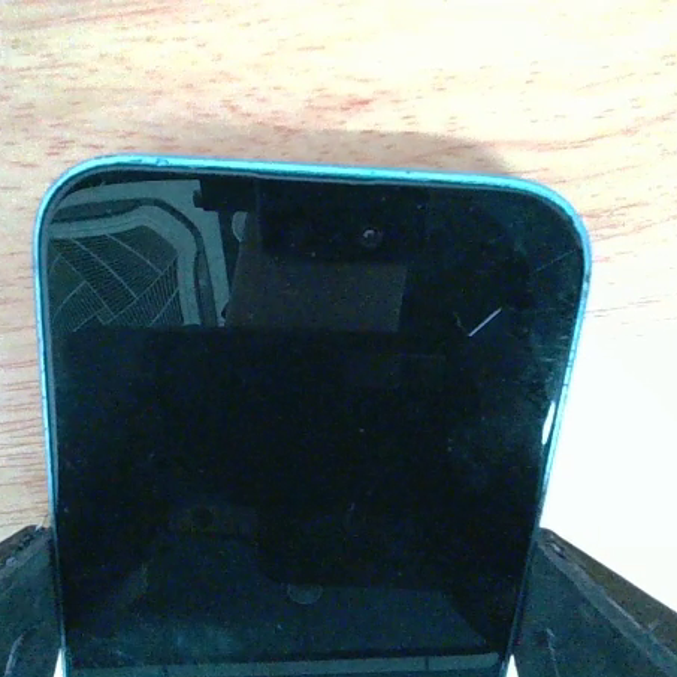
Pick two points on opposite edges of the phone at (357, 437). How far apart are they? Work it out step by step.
Physical size ≈ 7.2 cm
Opposite edges: (47, 437), (555, 437)
Size in pixels = 555 − 47 = 508 px
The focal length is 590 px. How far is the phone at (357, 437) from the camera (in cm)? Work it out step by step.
Depth = focal length × physical size ÷ size in pixels = 590 × 7.2 ÷ 508 = 8.4 cm
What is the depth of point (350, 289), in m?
0.08
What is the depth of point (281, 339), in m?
0.08
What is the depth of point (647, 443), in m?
0.09
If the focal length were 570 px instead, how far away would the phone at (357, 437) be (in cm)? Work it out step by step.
Depth = focal length × physical size ÷ size in pixels = 570 × 7.2 ÷ 508 = 8.1 cm
